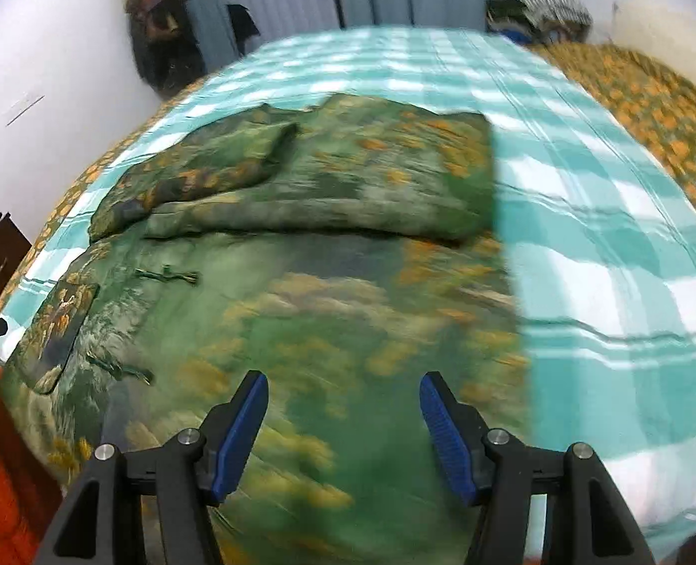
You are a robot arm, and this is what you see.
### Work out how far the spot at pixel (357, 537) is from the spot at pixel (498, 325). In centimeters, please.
14.8

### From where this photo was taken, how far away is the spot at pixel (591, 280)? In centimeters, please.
21.8

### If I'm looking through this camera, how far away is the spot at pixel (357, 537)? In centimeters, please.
11.3

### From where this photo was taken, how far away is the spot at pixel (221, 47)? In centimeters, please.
191.3

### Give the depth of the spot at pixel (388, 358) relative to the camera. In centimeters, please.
17.5

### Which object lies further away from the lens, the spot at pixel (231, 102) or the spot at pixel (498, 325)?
spot at pixel (231, 102)

